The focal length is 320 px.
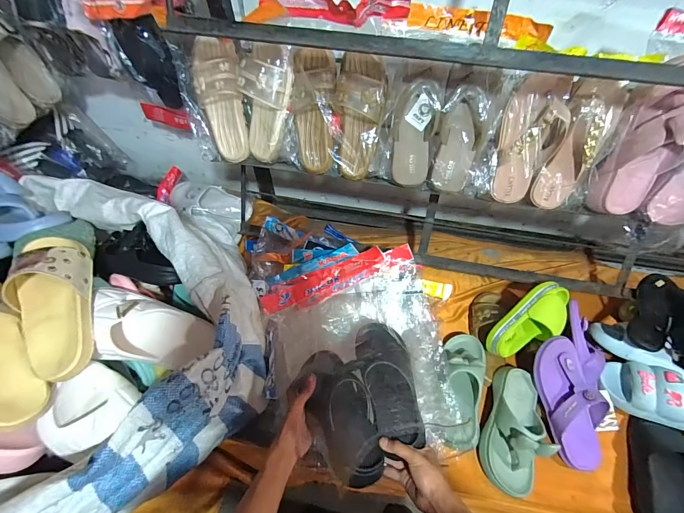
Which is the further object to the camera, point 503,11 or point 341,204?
point 341,204

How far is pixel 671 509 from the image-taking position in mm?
607

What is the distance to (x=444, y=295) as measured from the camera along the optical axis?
84.3cm

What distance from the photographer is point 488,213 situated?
1.095 metres

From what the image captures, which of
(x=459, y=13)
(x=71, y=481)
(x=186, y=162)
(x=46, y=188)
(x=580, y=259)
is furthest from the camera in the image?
(x=186, y=162)

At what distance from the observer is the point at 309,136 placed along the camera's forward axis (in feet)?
2.142

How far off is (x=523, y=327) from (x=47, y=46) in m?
1.287

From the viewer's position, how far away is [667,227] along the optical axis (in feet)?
1.842

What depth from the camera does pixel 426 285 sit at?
84.2 centimetres

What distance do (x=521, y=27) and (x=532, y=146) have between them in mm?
188

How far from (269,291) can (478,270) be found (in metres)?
0.544

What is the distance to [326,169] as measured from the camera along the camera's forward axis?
0.664 metres

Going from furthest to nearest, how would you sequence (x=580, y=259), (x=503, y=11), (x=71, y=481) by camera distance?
(x=580, y=259) > (x=503, y=11) > (x=71, y=481)

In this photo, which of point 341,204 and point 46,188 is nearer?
point 46,188

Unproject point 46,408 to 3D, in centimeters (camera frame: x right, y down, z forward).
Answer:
(-40.1, 20.7, 43.7)

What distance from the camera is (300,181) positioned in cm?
113.6

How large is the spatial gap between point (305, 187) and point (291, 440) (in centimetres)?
85.6

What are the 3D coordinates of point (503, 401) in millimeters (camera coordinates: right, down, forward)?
(347, 309, 687)

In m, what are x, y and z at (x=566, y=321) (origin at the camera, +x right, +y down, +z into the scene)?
(0.527, 0.151, 0.752)

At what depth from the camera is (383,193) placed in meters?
1.132

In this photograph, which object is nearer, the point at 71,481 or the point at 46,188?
the point at 71,481

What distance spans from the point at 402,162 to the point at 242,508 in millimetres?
610

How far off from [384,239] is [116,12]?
816 mm
